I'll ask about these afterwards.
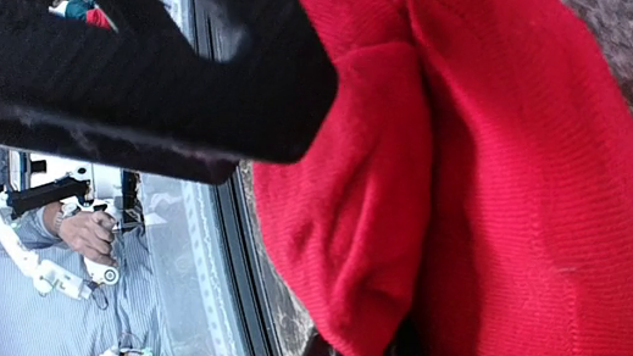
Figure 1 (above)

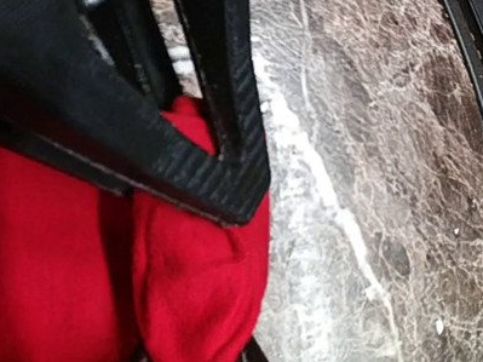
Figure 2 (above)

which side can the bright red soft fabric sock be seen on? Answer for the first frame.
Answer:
right
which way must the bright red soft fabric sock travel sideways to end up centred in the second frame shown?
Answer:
right
